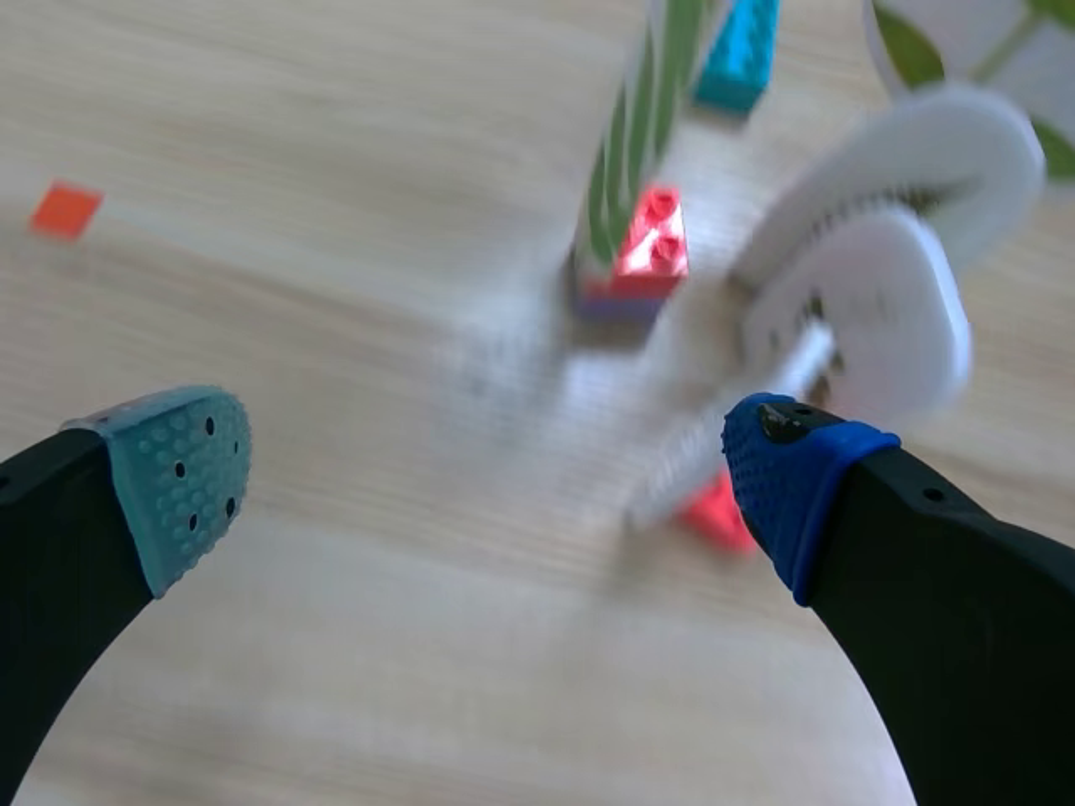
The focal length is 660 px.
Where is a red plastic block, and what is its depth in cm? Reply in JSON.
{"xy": [714, 516], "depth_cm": 23.2}
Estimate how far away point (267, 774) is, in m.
0.19
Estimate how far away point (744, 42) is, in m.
0.27
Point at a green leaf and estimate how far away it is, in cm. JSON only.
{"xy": [916, 59], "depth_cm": 19.0}
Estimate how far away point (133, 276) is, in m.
0.23
